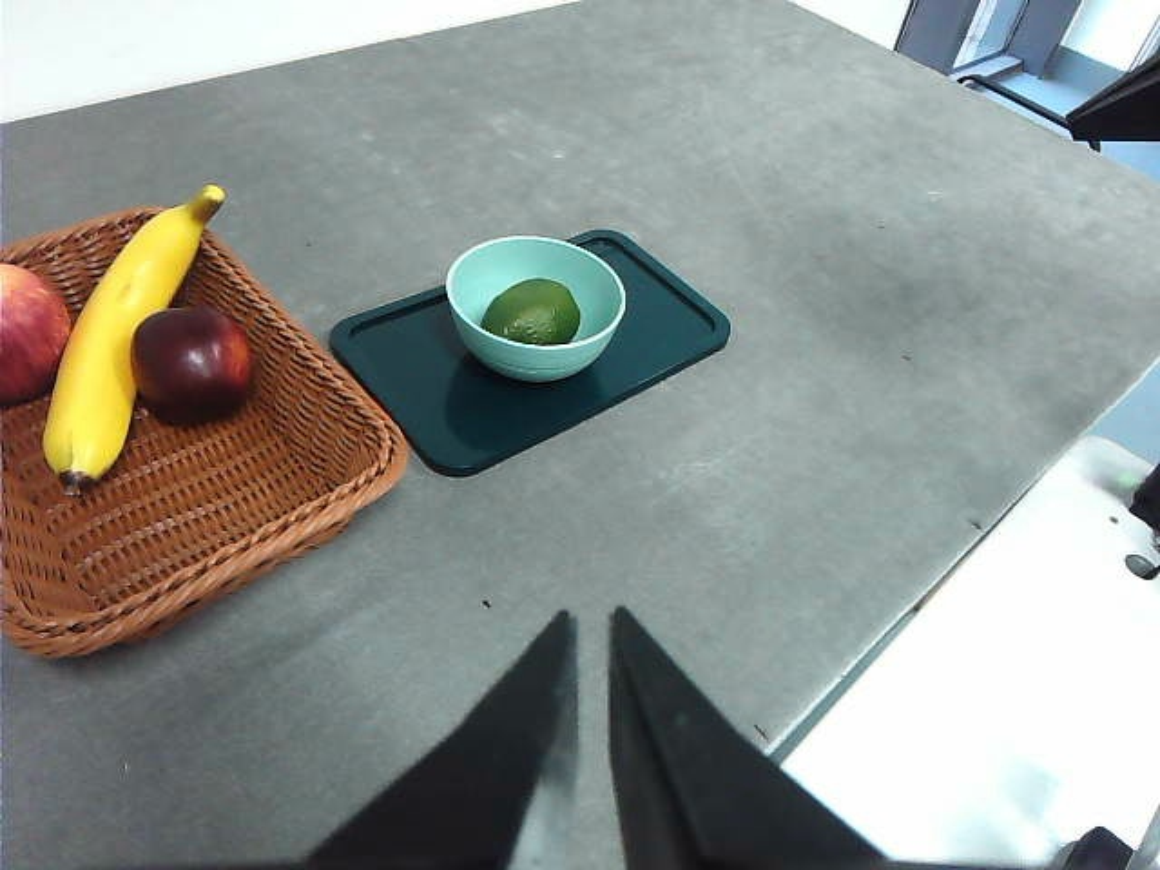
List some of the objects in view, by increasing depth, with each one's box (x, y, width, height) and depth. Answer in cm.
- yellow banana: [42, 185, 185, 310], 44.5 cm
- brown wicker basket: [0, 208, 408, 448], 45.1 cm
- red apple: [132, 306, 120, 118], 45.9 cm
- red apple: [0, 263, 71, 143], 46.1 cm
- dark green tray: [330, 230, 400, 247], 53.8 cm
- green lime: [482, 277, 98, 67], 56.1 cm
- mint green bowl: [446, 236, 179, 146], 57.4 cm

